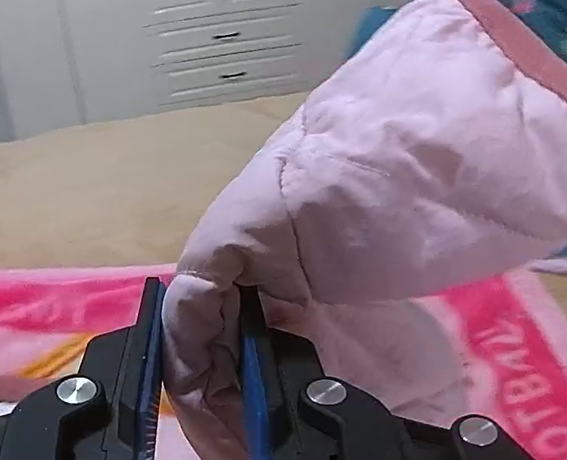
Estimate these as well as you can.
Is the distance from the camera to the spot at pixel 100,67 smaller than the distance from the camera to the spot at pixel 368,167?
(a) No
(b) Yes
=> (a)
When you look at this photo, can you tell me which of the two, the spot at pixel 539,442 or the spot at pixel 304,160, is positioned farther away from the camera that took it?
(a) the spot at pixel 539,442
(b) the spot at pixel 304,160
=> (a)
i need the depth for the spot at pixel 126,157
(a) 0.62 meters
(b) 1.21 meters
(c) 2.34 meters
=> (b)
